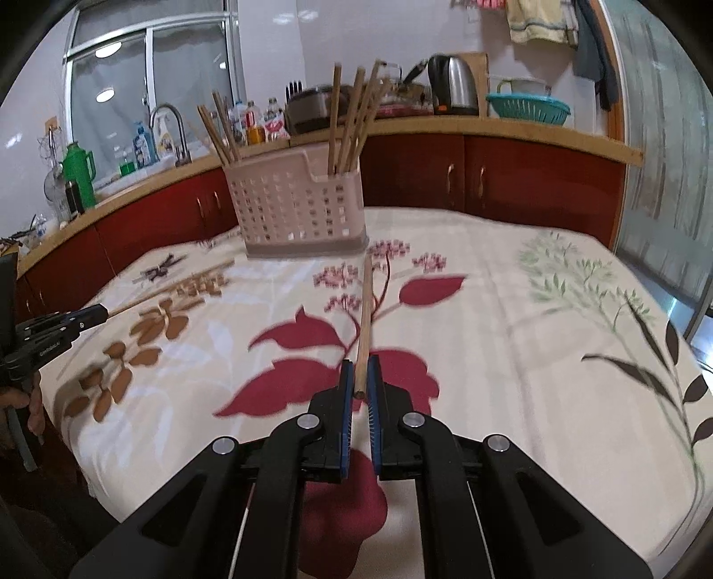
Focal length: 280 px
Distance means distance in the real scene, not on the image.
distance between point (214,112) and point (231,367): 157.0 cm
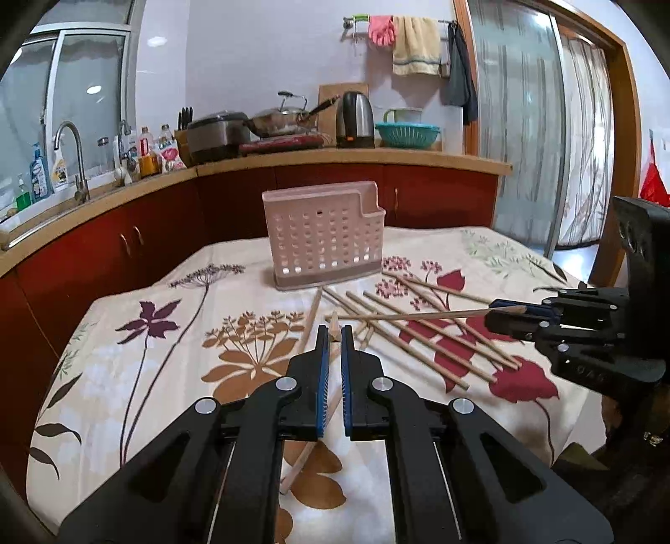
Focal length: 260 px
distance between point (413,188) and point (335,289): 50.5 cm
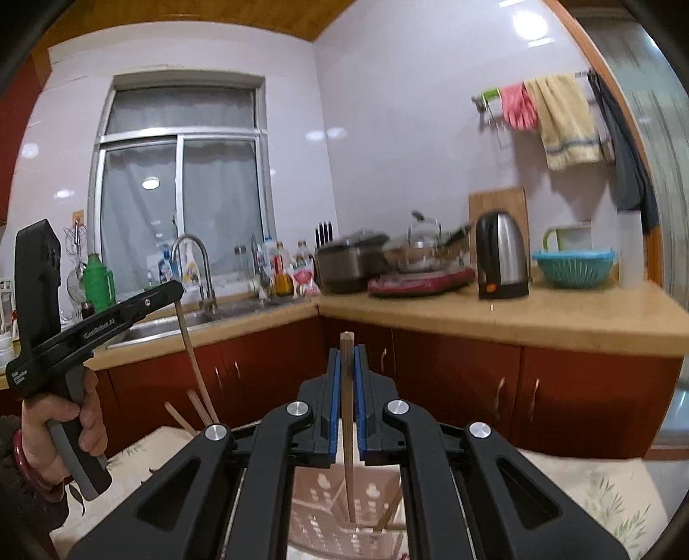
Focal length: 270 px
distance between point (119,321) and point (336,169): 173.2 cm
